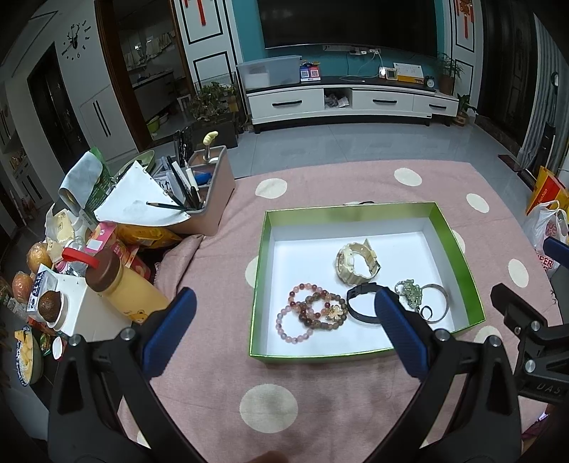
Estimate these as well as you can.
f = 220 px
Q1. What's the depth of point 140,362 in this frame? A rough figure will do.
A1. 5 centimetres.

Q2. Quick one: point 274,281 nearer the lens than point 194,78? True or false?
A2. True.

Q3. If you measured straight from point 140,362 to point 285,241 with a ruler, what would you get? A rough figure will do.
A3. 32 centimetres.

